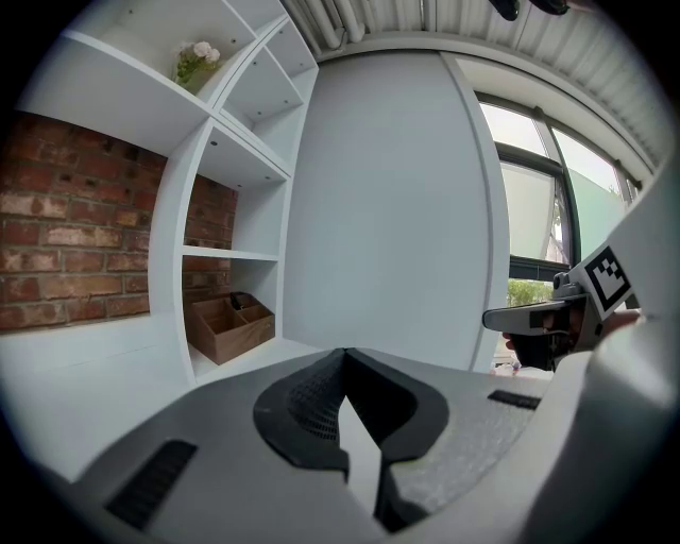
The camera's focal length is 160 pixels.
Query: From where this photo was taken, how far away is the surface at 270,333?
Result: Estimated at 42.2 cm.
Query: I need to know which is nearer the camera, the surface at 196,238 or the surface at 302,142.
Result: the surface at 196,238
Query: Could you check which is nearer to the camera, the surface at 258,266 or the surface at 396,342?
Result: Going with the surface at 258,266.
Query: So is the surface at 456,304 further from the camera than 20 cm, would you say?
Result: Yes.
